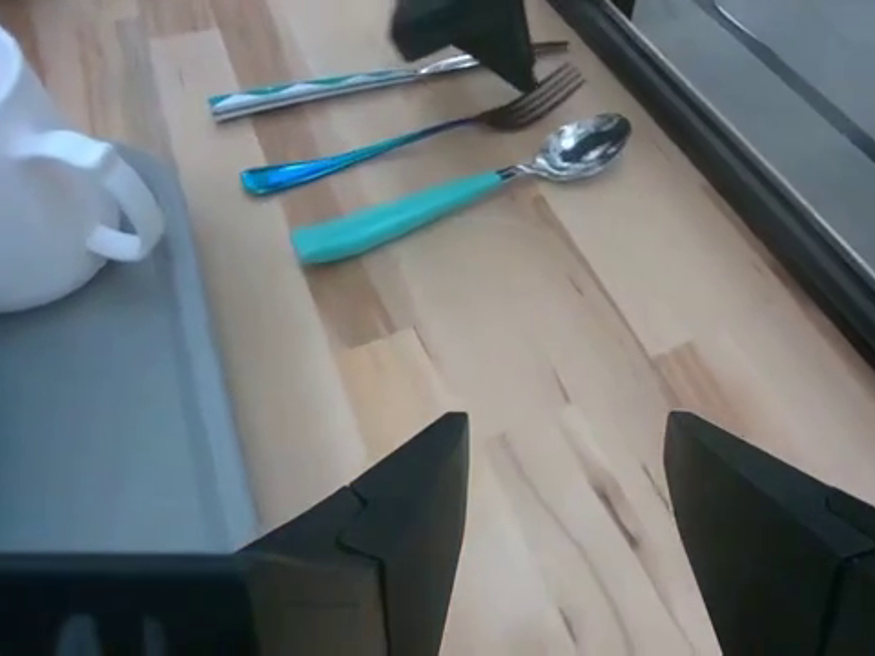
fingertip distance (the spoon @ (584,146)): 25.0 cm
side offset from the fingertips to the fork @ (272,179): 13.6 cm left
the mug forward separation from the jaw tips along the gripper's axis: 12.6 cm
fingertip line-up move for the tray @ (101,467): 16.7 cm left / 7.1 cm down
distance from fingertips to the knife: 31.9 cm
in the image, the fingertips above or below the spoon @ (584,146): below
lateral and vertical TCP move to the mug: 18.8 cm left / 3.1 cm up
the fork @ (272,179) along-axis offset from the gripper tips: 22.2 cm
